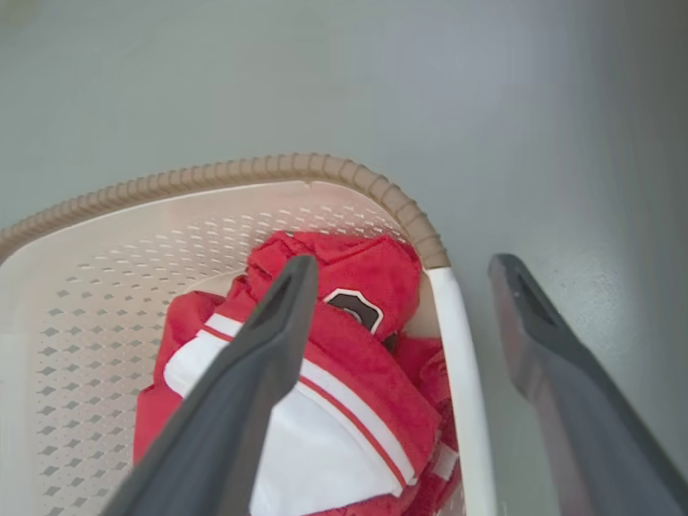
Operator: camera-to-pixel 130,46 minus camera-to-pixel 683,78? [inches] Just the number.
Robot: 8.4
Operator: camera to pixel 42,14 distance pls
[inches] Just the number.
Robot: 20.5
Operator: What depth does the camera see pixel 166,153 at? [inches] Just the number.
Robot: 16.3
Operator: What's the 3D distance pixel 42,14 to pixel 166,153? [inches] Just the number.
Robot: 11.6
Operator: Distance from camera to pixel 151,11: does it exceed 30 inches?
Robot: no
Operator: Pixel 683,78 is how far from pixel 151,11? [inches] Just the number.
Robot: 18.6
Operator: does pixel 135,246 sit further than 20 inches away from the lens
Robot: no
